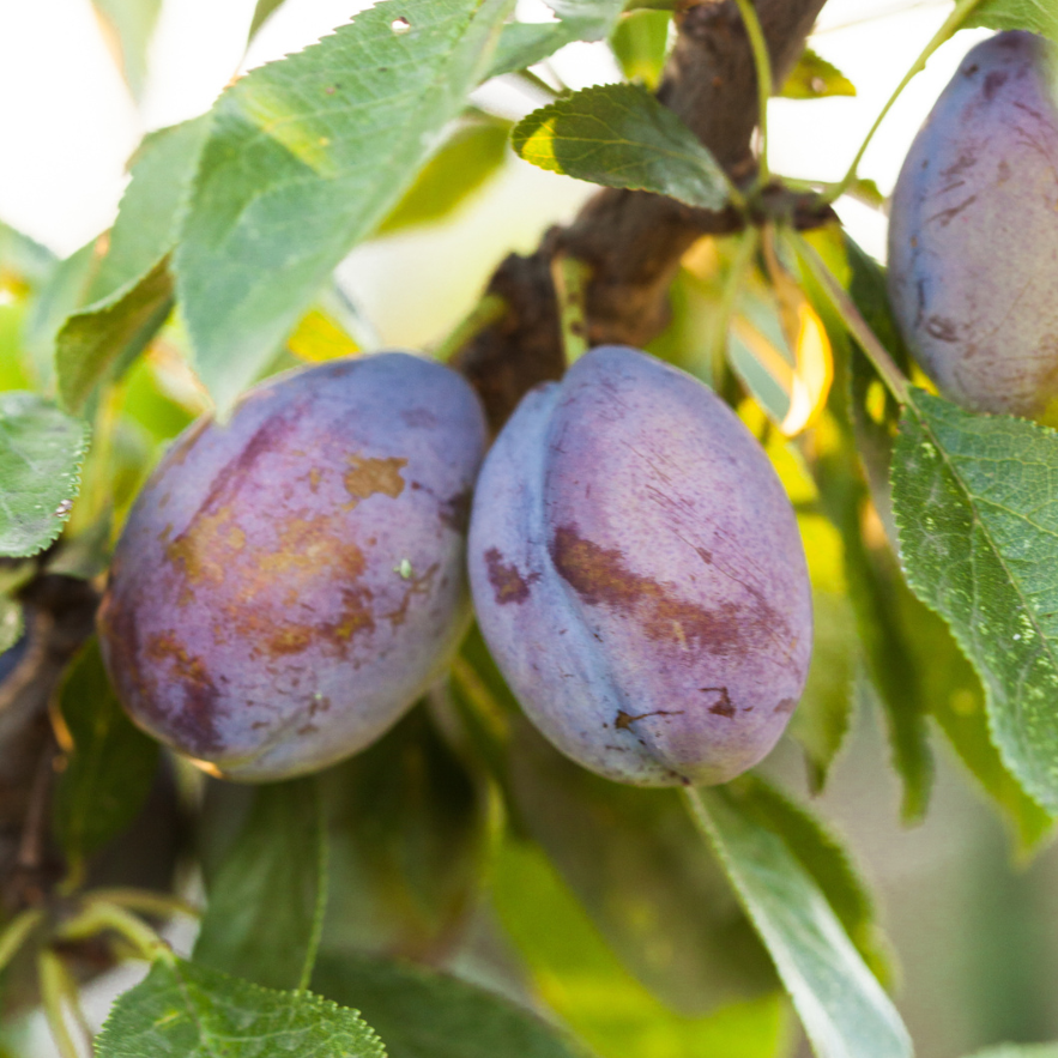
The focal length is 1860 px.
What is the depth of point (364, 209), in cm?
14.6
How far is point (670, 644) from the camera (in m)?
0.171
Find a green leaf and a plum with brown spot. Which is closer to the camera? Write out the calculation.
Green leaf: at (862, 555), depth ≈ 22.3 cm
Plum with brown spot: at (640, 573), depth ≈ 17.1 cm
Depths: 17.1 < 22.3
Answer: plum with brown spot
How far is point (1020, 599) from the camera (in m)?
0.173
